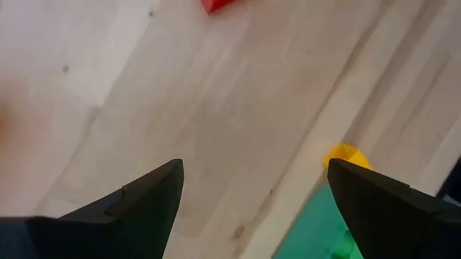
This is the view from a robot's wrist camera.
**how far is the yellow block off the gripper centerline, left or right?
A: right by 0.117 m
B: left by 0.117 m**
A

**Forward distance along the gripper's pointing direction, fingertips to the yellow block?
A: 0.145 m
B: 0.034 m
C: 0.070 m**
A

